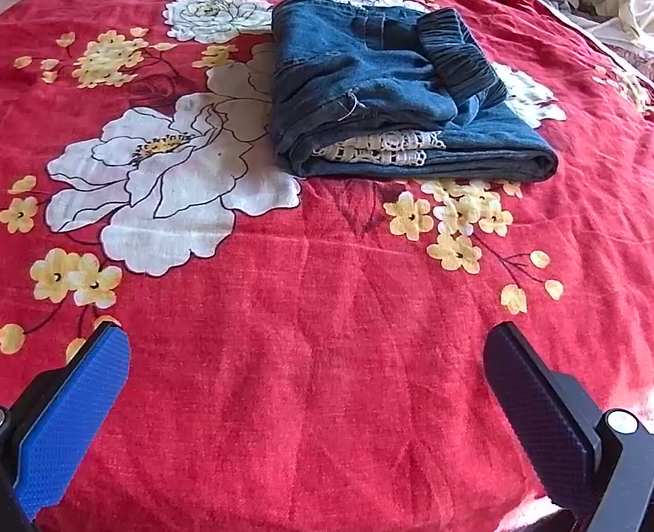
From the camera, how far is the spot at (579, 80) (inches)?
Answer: 15.5 in
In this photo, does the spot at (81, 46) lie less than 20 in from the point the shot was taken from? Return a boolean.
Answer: true
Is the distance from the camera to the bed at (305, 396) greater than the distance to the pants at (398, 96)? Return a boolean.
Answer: false
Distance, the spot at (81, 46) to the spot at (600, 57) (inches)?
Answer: 25.0 in
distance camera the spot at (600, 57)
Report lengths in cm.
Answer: 47.6 cm
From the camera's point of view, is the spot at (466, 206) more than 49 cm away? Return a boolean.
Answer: false
